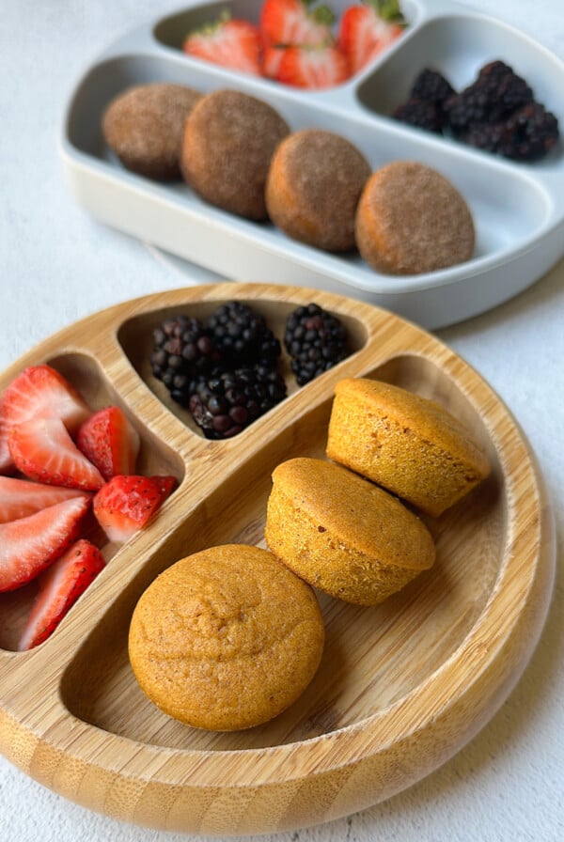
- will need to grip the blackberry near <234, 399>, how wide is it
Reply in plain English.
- The estimated width of the blackberry near <234, 399> is 1.7 centimeters.
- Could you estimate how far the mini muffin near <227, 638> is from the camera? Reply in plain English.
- The mini muffin near <227, 638> is at a depth of 30.3 centimeters.
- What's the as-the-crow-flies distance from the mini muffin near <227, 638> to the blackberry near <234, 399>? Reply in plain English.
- Going straight from the mini muffin near <227, 638> to the blackberry near <234, 399> covers 8.2 centimeters.
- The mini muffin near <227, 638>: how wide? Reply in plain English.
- Edge to edge, the mini muffin near <227, 638> spans 4.7 centimeters.
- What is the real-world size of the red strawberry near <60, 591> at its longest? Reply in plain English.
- The actual length of the red strawberry near <60, 591> is close to 3.3 centimeters.
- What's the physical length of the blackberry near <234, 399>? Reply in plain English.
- The physical length of the blackberry near <234, 399> comes to roughly 2.8 centimeters.
